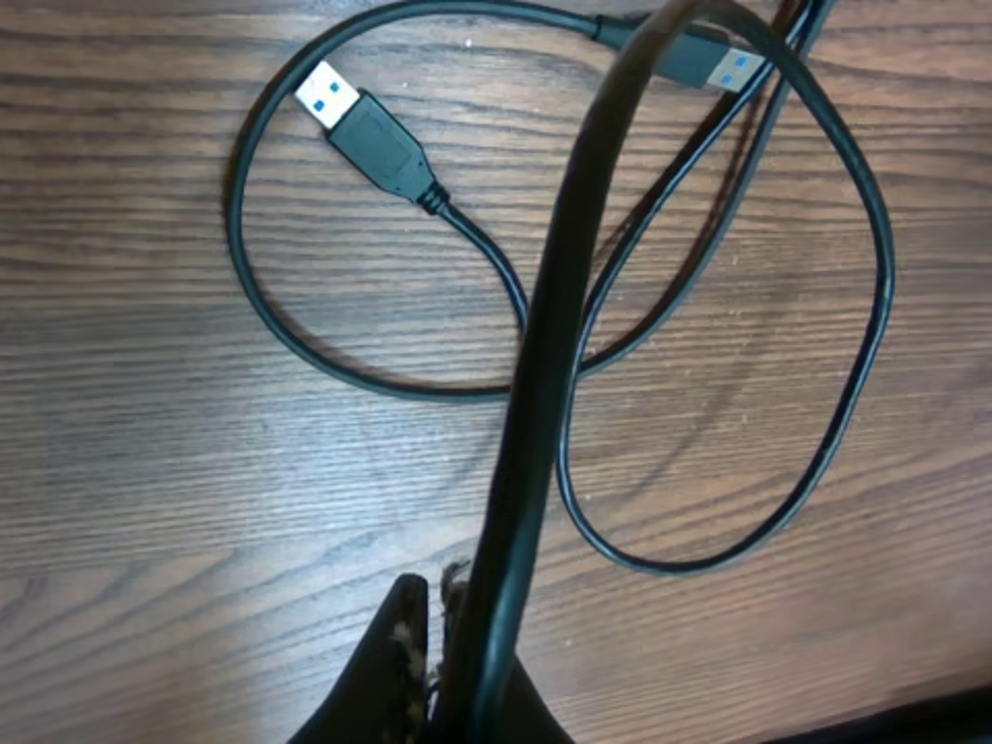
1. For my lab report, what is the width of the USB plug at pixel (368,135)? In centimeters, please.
approximately 1.6 centimeters
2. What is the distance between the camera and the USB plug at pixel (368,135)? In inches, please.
approximately 6.9 inches
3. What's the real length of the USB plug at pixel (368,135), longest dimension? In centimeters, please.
approximately 4.7 centimeters
